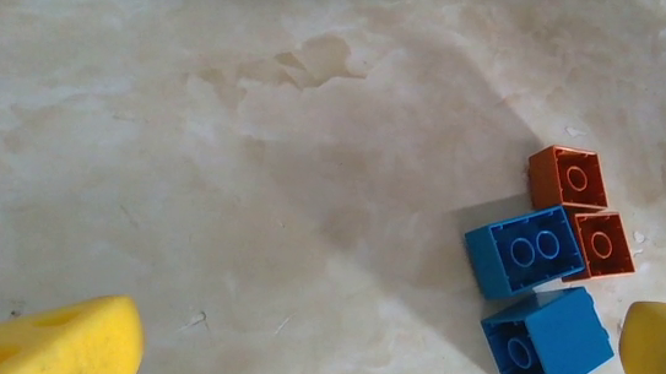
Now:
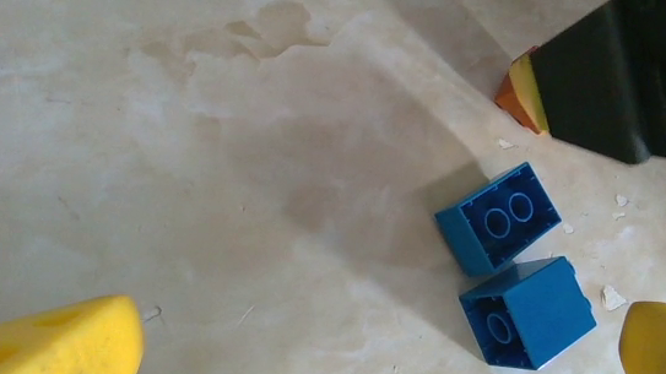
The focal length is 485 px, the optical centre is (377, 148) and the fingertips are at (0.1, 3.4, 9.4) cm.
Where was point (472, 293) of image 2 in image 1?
[495, 318]
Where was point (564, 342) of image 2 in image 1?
[582, 370]
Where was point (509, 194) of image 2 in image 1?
[537, 230]
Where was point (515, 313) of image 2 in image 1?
[536, 337]
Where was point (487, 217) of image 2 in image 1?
[513, 245]
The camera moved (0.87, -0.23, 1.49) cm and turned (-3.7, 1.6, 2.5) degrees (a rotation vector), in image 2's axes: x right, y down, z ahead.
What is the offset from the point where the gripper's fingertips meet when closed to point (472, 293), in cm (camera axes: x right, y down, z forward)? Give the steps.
In image 1: (495, 318)
Lens distortion: small
Corrected for the turn = (495, 318) rotated by (3.7, -1.6, -2.5) degrees = (485, 278)
Shift in y = 278 - 293 = -15 px
Pixels from centre = 278 - 148 = 130 px
Depth = (focal length · move down - pixels from centre · move ahead) / shift = (485 · (-0.23) - 130 · 1.49) / (-15) = (-111.55 - 193.7) / (-15) = -305.25 / (-15) = 20.4 cm
Right of the camera = (x - centre x) · depth / focal length = (472 - 377) · 20.4 / 485 = 4.0 cm
Down from the camera = (y - centre y) · depth / focal length = (293 - 148) · 20.4 / 485 = 6.1 cm
Offset = (right, down, depth) - fingertips = (4.0, 6.1, 20.4) - (0.1, 3.4, 9.4) = (3.9, 2.7, 11.0) cm
Is that point where the fingertips would close? no
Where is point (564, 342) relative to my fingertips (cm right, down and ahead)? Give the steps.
In image 1: (582, 370)
Lens distortion: small
Corrected for the turn = (582, 370) rotated by (3.7, -1.6, -2.5) degrees = (570, 322)
Shift in y = 322 - 342 = -20 px
Pixels from centre = 322 - 148 = 174 px
Depth = (focal length · move down - pixels from centre · move ahead) / shift = (485 · (-0.23) - 174 · 1.49) / (-20) = (-111.55 - 259.26) / (-20) = -370.81 / (-20) = 18.5 cm
Right of the camera = (x - centre x) · depth / focal length = (564 - 377) · 18.5 / 485 = 7.1 cm
Down from the camera = (y - centre y) · depth / focal length = (342 - 148) · 18.5 / 485 = 7.4 cm
Offset = (right, down, depth) - fingertips = (7.1, 7.4, 18.5) - (0.1, 3.4, 9.4) = (7.0, 4.0, 9.1) cm
Is that point where the fingertips would close? no
